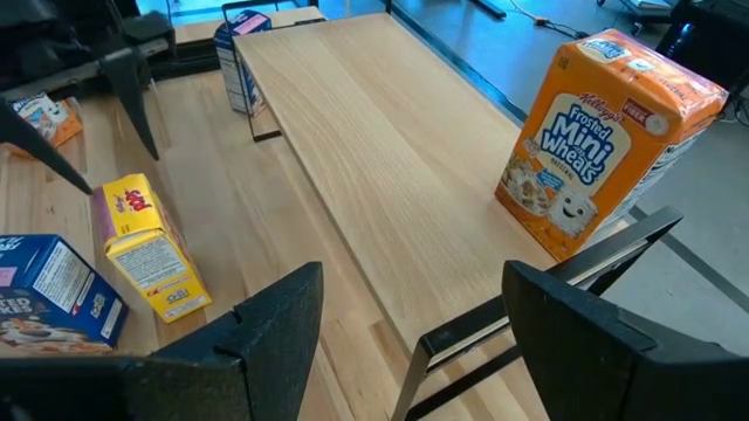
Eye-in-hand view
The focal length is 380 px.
Would rotating the camera to the right push the yellow box at (144, 244) further from the centre of view?
yes
Suppose I mirror this picture across its vertical axis. Would the blue cereal box at (63, 310) then appear on the left or right?
right
